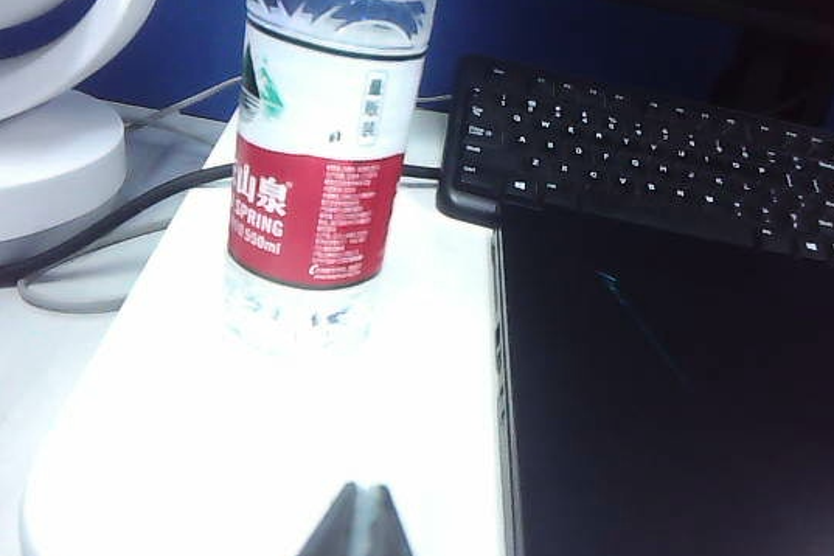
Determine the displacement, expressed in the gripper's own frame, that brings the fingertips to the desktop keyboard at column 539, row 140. 7.4 cm to the right, 10.3 cm down, 35.7 cm forward
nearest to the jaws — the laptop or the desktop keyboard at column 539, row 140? the laptop
